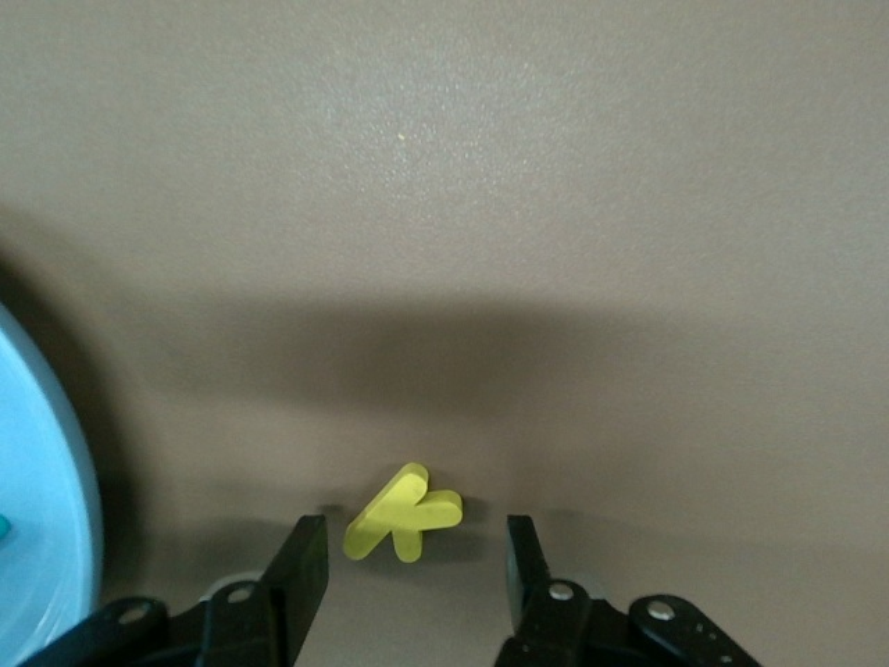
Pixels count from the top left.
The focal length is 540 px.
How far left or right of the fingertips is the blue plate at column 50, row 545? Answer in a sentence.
The horizontal offset in the image from the tool tip to the blue plate is 10.6 cm to the left.
